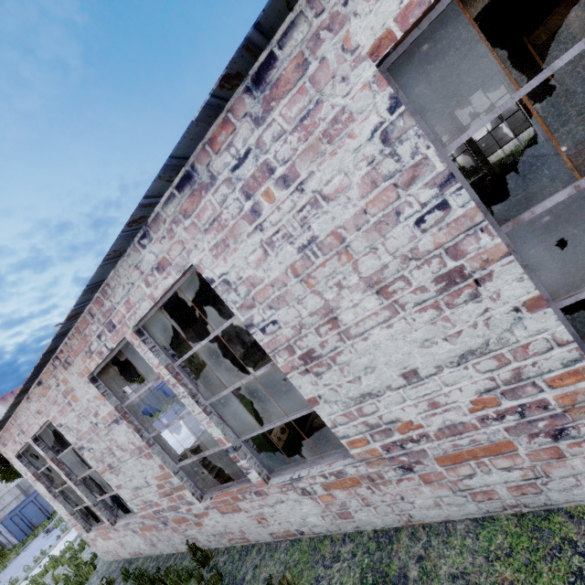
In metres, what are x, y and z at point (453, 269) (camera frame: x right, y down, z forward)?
(1.35, -0.19, 2.44)

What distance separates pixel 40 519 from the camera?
22.0 metres

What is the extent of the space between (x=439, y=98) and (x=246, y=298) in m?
9.43

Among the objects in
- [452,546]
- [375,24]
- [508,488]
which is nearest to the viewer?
[375,24]

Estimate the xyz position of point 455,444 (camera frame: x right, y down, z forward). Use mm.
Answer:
(1709, 1594, 3064)

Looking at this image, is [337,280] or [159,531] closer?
[337,280]

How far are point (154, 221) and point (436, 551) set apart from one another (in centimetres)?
496

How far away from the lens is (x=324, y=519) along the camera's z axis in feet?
14.3

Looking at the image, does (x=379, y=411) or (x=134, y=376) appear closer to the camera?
(x=379, y=411)

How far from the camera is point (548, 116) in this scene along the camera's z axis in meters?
10.7

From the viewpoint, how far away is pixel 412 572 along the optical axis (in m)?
3.29

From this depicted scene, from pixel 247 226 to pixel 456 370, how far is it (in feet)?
8.09

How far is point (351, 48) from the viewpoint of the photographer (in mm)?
2135

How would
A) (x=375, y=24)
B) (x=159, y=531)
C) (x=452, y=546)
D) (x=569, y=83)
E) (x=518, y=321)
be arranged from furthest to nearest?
(x=569, y=83)
(x=159, y=531)
(x=452, y=546)
(x=518, y=321)
(x=375, y=24)

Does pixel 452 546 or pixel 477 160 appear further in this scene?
pixel 477 160

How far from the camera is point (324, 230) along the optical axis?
2713 millimetres

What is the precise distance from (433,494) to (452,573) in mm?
681

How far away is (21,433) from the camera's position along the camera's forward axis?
25.0 ft

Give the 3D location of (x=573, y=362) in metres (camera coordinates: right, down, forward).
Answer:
(2.29, 0.57, 2.38)

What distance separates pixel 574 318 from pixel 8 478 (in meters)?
45.8

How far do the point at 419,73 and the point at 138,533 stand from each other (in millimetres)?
11455

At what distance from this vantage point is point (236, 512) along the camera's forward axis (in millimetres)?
5188

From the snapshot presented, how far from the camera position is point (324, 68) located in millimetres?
2238
